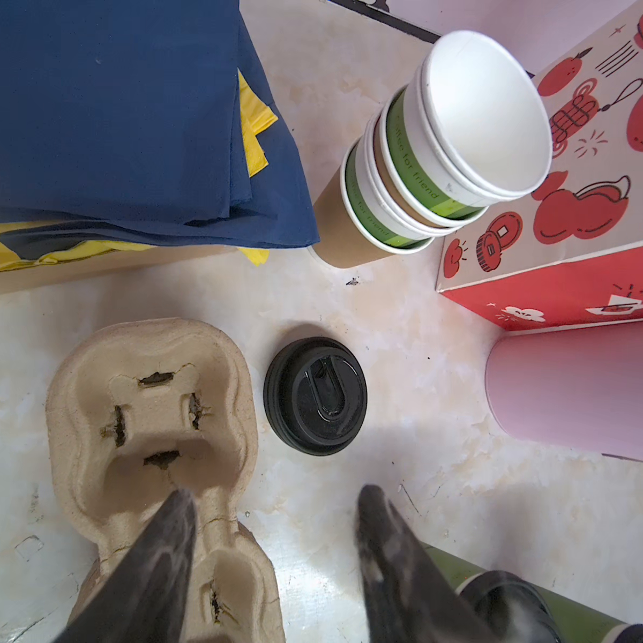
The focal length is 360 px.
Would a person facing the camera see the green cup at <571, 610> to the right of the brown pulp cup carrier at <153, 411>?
no
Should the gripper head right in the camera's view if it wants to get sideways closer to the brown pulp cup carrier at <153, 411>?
no
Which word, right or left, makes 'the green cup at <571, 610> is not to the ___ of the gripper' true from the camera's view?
left
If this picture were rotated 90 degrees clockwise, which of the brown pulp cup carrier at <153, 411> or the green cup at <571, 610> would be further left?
the green cup
